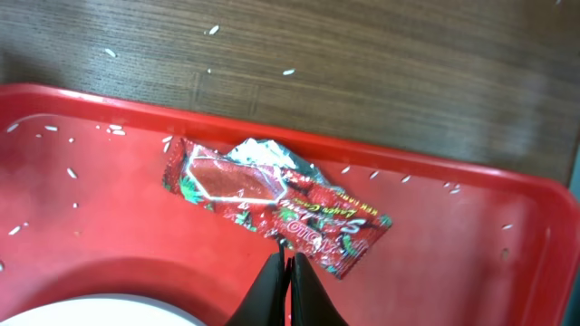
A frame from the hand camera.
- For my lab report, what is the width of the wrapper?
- About 5.3 cm
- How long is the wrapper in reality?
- About 14.4 cm
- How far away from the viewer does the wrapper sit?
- About 17.4 cm
